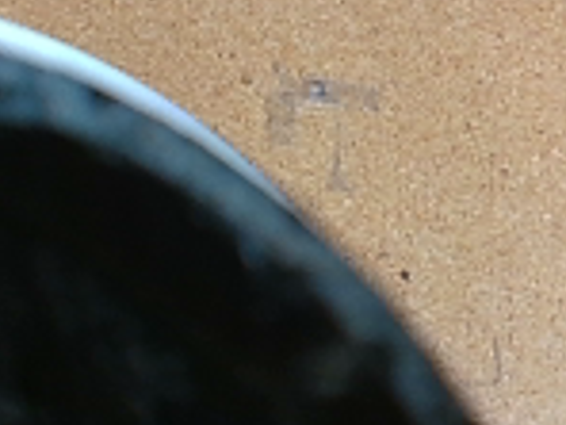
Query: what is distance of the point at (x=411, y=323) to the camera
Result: 42.5 centimeters.
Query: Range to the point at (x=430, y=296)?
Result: 43.0 centimeters.
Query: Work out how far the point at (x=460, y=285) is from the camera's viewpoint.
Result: 43.2 centimeters.
